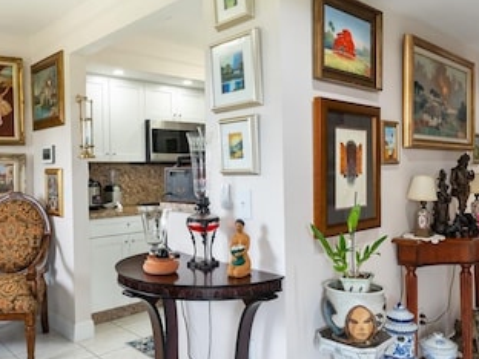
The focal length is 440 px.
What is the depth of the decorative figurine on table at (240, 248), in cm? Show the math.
Opposite edges: (242, 219), (237, 279)
Physical size ≈ 24.7 cm
Size in the image = √((242 − 237)² + (279 − 219)²) = 60 px
Depth = focal length × physical size ÷ size in the image = 440 × 24.7 ÷ 60 = 181.1 cm
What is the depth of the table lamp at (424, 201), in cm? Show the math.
Opposite edges: (422, 174), (422, 236)
Physical size ≈ 36.9 cm
Size in the image = 236 − 174 = 62 px
Depth = focal length × physical size ÷ size in the image = 440 × 36.9 ÷ 62 = 261.9 cm
